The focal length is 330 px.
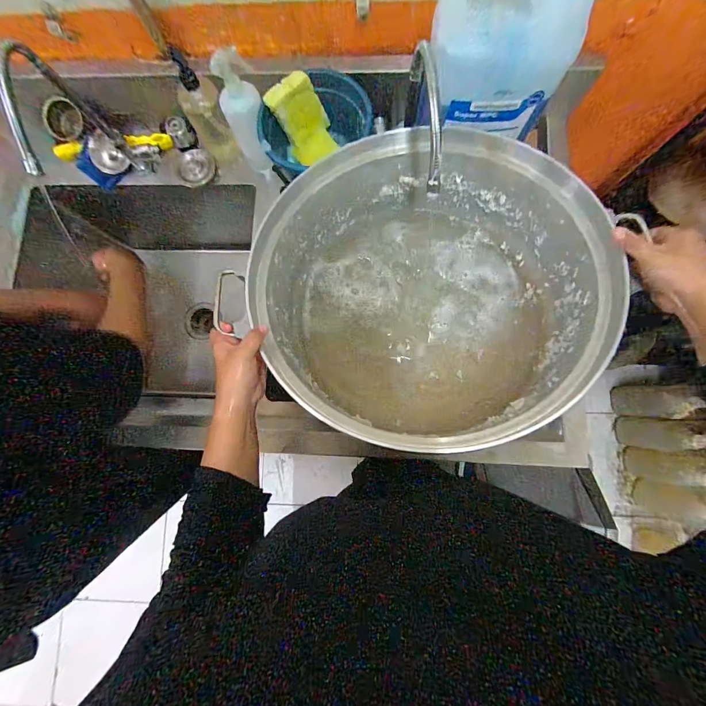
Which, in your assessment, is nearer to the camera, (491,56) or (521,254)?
(491,56)

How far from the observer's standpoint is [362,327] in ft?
2.008

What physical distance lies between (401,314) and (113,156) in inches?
28.12

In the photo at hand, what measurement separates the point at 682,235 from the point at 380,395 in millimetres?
448

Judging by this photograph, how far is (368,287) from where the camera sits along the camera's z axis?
61.2cm

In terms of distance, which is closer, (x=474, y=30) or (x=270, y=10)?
(x=474, y=30)

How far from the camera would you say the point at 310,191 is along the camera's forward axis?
0.516 meters

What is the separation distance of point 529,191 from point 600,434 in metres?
1.350

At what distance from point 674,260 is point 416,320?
0.347 metres

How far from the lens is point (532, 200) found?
49.7cm

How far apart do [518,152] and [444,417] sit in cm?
41.4

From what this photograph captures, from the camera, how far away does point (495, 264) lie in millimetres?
604

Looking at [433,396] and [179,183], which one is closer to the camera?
[433,396]

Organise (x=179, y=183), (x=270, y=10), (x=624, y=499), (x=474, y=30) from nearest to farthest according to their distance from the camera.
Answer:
(x=474, y=30), (x=270, y=10), (x=179, y=183), (x=624, y=499)

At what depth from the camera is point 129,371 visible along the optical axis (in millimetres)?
570

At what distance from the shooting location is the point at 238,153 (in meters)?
0.657

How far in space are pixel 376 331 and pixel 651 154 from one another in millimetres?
795

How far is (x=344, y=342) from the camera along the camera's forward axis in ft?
2.003

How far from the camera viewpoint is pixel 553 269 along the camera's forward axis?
1.670 ft

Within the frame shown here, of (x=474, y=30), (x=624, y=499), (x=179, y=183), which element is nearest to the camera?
(x=474, y=30)

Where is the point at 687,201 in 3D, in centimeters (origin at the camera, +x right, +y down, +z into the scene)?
(77.2, -35.0, 76.1)

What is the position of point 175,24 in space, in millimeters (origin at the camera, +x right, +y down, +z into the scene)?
(-276, -512, 513)

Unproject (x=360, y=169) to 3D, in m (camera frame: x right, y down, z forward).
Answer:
(0.013, -0.310, 0.558)
